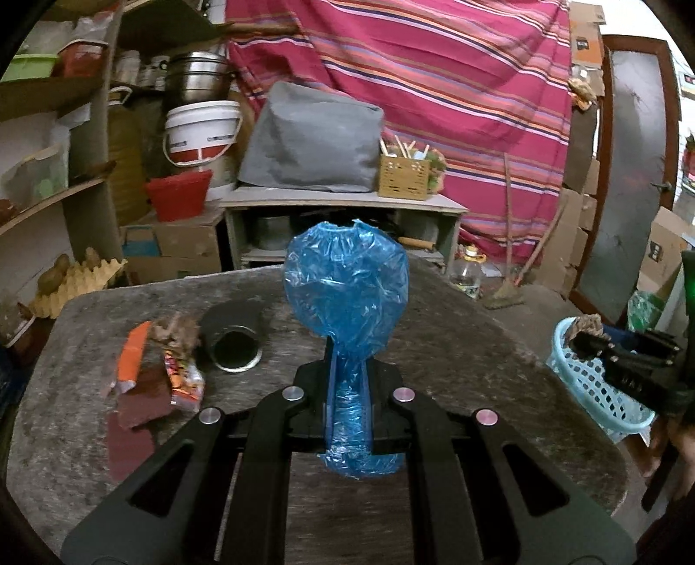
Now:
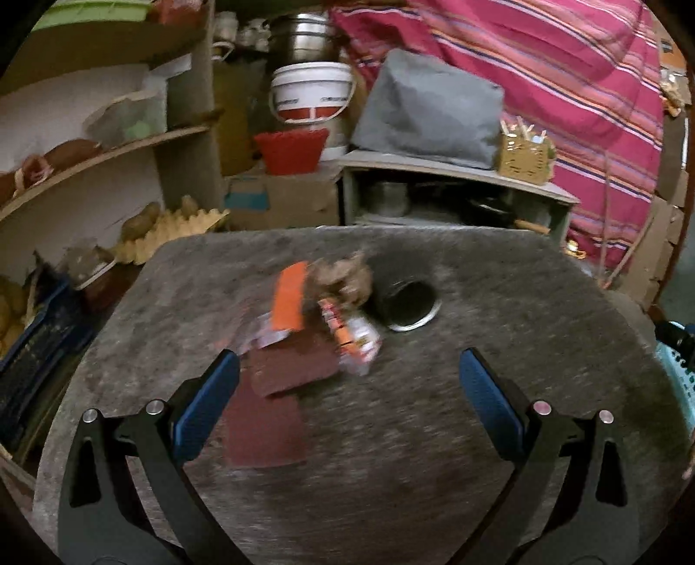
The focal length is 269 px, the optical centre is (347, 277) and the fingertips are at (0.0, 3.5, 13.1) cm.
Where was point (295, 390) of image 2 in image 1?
[147, 425]
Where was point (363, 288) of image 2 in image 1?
[185, 342]
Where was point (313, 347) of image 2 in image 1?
[158, 391]
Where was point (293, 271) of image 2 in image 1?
[139, 331]
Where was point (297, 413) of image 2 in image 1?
[151, 442]
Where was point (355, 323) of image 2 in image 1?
[191, 369]
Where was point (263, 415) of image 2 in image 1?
[130, 444]
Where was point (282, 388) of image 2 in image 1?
[136, 424]
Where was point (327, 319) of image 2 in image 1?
[167, 367]
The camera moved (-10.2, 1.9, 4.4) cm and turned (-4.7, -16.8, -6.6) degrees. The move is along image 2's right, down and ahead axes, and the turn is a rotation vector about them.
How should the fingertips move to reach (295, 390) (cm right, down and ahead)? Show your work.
In image 1: (147, 425)
Lens distortion: too large to triangulate
Estimated depth ≈ 18.5 cm
Right of the camera ≈ -3.9 cm
Down from the camera ≈ 8.5 cm
From the fingertips = (right, down, depth) − fingertips = (-3.9, 8.5, 18.5) − (0.0, 3.5, 13.1) = (-3.9, 5.0, 5.4) cm
If I closed now, would that point be between the fingertips? no
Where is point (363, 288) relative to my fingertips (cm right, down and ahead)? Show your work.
In image 1: (185, 342)
Lens distortion: too large to triangulate
Estimated depth ≈ 21.8 cm
Right of the camera = (x − centre x) × depth / focal length = (363 − 347) × 21.8 / 269 = 1.3 cm
Down from the camera = (y − centre y) × depth / focal length = (288 − 277) × 21.8 / 269 = 0.9 cm
From the fingertips = (right, down, depth) − fingertips = (1.3, 0.9, 21.8) − (0.0, 3.5, 13.1) = (1.3, -2.6, 8.7) cm
If I closed now, would that point be between the fingertips? no
